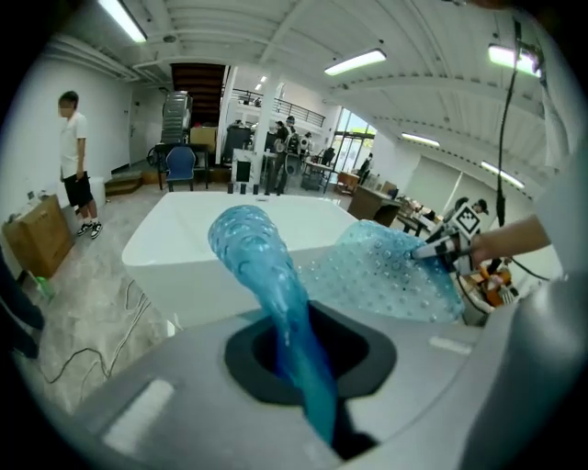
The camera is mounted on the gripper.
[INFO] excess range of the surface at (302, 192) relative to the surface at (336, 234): 2.59 metres
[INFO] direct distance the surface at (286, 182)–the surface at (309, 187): 1.17 metres
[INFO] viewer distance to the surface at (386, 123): 3.26 metres
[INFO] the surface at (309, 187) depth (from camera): 3.87 metres
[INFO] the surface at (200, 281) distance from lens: 0.48 metres
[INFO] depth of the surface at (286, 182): 2.86 metres
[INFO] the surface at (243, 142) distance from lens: 2.72 metres
